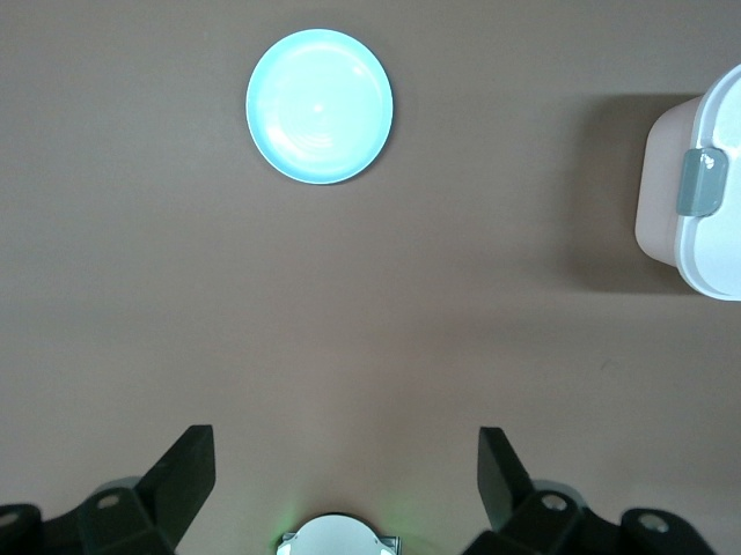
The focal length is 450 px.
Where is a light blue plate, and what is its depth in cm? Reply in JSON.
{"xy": [320, 103], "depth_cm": 57.2}
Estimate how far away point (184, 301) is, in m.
0.641
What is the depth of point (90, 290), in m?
0.643
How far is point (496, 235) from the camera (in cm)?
60.7
